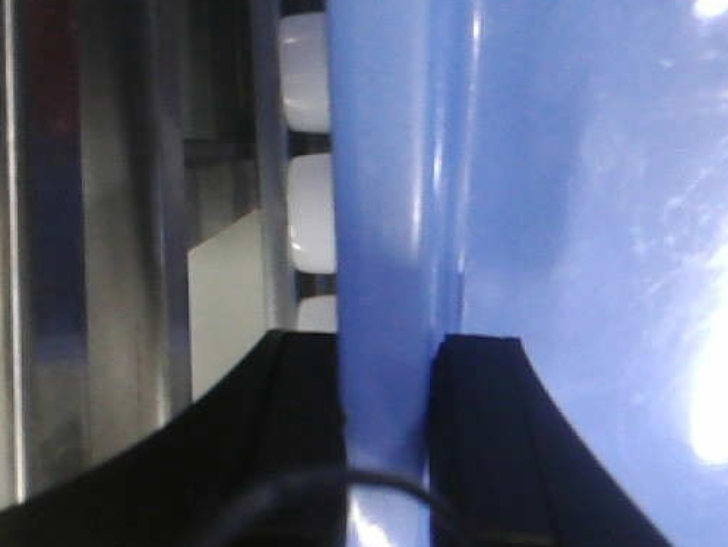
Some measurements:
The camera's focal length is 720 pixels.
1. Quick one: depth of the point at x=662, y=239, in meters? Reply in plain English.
Along the camera's viewing axis, the point at x=662, y=239 is 0.163 m out.
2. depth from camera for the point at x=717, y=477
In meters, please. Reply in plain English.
The distance from the camera to the point at x=717, y=477 is 0.179 m.
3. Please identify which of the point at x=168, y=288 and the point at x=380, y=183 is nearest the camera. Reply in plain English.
Between the point at x=168, y=288 and the point at x=380, y=183, the one that comes first in depth is the point at x=380, y=183.
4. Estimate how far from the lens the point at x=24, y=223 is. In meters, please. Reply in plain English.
Along the camera's viewing axis, the point at x=24, y=223 is 0.169 m out.
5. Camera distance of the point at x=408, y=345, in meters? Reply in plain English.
The point at x=408, y=345 is at a depth of 0.093 m.
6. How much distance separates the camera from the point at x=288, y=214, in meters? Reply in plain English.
The distance from the camera to the point at x=288, y=214 is 0.186 m.
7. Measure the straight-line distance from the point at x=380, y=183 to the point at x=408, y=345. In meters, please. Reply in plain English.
Between the point at x=380, y=183 and the point at x=408, y=345, the distance is 0.022 m.
